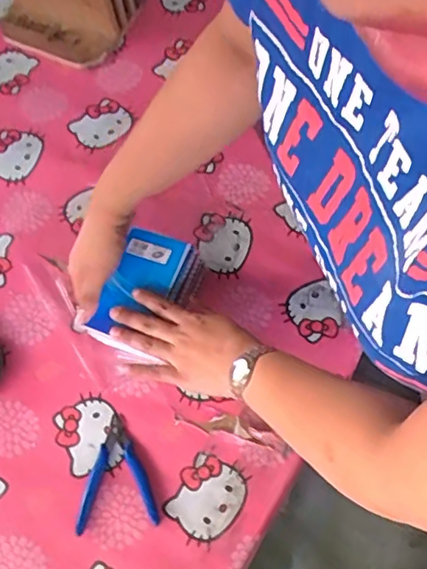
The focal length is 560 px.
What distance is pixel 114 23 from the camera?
835 mm

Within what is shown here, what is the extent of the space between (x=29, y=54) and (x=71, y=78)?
8.4cm

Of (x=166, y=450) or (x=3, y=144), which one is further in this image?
(x=3, y=144)

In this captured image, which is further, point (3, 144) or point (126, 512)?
point (3, 144)

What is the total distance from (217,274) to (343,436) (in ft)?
1.118

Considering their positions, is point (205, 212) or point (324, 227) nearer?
point (324, 227)

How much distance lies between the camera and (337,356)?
0.633 metres

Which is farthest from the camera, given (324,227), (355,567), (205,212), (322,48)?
(355,567)

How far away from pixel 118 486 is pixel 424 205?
0.470 meters

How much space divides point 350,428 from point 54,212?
1.674 feet

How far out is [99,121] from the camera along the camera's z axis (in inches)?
31.48

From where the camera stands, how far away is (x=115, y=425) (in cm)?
62.0

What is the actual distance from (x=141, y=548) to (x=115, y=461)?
0.093m

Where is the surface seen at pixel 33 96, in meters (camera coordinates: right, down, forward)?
(-0.260, -0.272, 0.827)

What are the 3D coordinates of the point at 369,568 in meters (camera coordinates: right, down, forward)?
(0.346, 0.629, 1.199)

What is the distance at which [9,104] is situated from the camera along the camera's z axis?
823mm

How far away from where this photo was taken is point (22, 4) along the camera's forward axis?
89.3 cm

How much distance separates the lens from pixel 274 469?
58.6 centimetres

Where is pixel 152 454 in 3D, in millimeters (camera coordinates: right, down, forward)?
(-67, 186, 607)

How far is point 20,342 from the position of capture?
67.1 centimetres

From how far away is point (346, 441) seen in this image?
1.216ft

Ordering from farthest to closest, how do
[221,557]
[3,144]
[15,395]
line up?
[3,144] → [15,395] → [221,557]

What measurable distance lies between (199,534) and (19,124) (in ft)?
1.956
